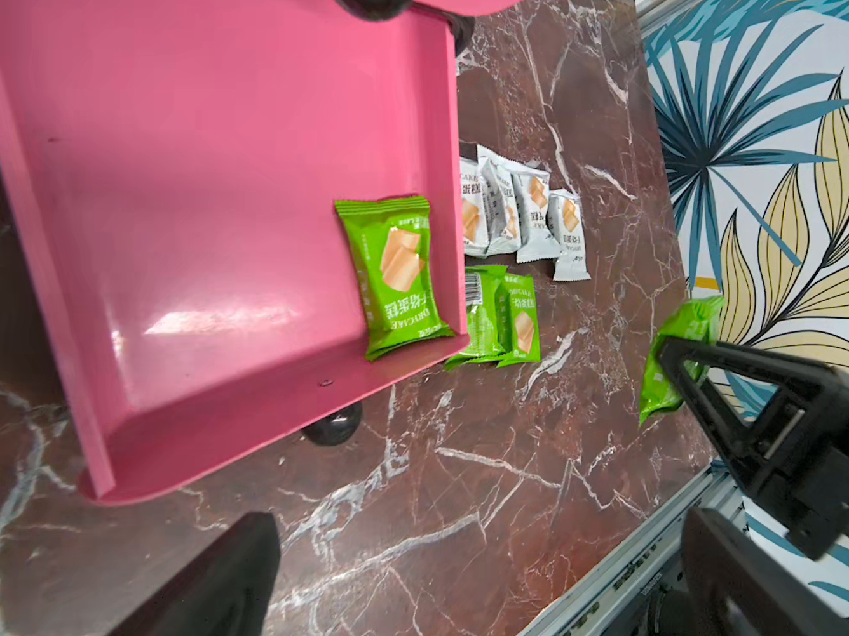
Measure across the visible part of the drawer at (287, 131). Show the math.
True size ≈ 17.7 cm
Opposite edges: (12, 209), (455, 85)
Size in the image = √((455 - 12)² + (209 - 85)²) = 460 px
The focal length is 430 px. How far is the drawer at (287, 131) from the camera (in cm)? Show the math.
Distance = focal length × true size / size in the image = 430 × 17.7 / 460 = 16.5 cm
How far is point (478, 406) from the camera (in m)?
0.329
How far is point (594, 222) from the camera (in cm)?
50.2
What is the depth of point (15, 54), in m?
0.127
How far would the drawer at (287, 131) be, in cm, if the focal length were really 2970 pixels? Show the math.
Distance = focal length × true size / size in the image = 2970 × 17.7 / 460 = 114.3 cm
